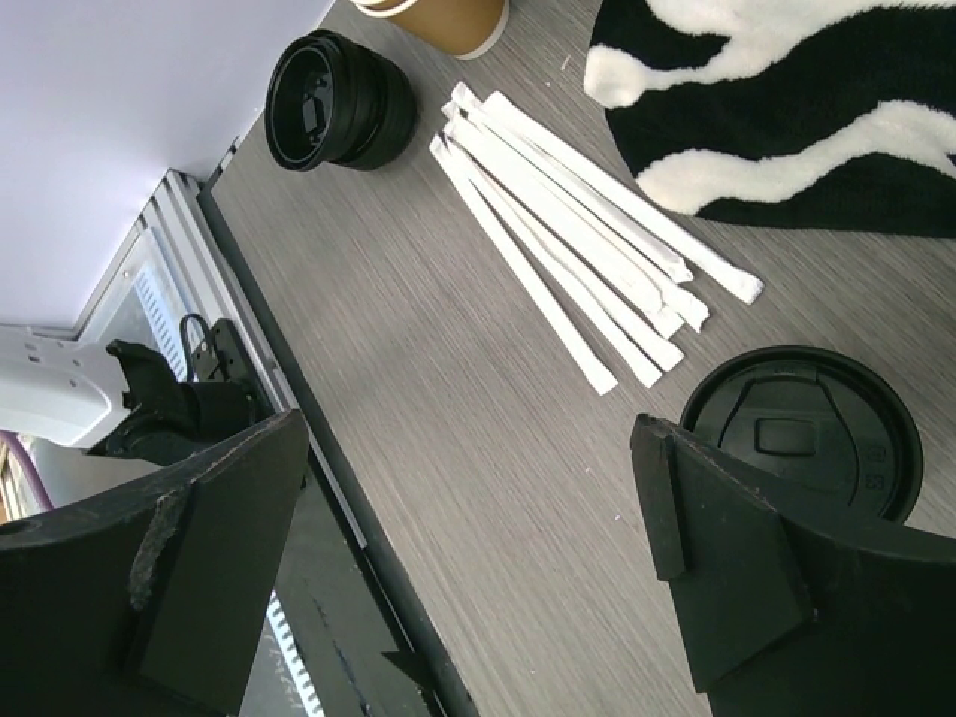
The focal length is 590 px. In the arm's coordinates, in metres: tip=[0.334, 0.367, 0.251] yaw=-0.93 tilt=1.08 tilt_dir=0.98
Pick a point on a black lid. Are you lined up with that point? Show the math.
Black lid: at (804, 414)
Where the gripper would land if it went straight down: (682, 426)
Offset right in the picture ≈ 0.070 m
Offset up in the picture ≈ 0.005 m
Picture right, in the arm's axes = (cos(yaw), sin(yaw)) = (cos(-0.93), sin(-0.93)) = (0.598, -0.802)
Picture up, in the arm's axes = (-sin(yaw), cos(yaw)) = (0.802, 0.598)
Move = offset right × picture right + offset up × picture up = 0.070 × (0.598, -0.802) + 0.005 × (0.802, 0.598) = (0.046, -0.053) m
New position = tip + move = (0.334, 0.367) + (0.046, -0.053) = (0.380, 0.314) m
Length of the move = √(0.046² + (-0.053)²) = 0.070 m
Lined up (within 0.02 m)? 0.070 ≥ 0.02, so no
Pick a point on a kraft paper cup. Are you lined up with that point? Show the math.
Kraft paper cup: at (463, 29)
Where the gripper would land if it went straight down: (682, 426)
Offset right in the picture ≈ -0.129 m
Offset up in the picture ≈ 0.274 m
Picture right, in the arm's axes = (cos(yaw), sin(yaw)) = (cos(-0.93), sin(-0.93)) = (0.598, -0.802)
Picture up, in the arm's axes = (-sin(yaw), cos(yaw)) = (0.802, 0.598)
Move = offset right × picture right + offset up × picture up = -0.129 × (0.598, -0.802) + 0.274 × (0.802, 0.598) = (0.143, 0.267) m
New position = tip + move = (0.334, 0.367) + (0.143, 0.267) = (0.477, 0.634) m
Length of the move = √(0.143² + 0.267²) = 0.303 m
Lined up (within 0.02 m)? 0.303 ≥ 0.02, so no
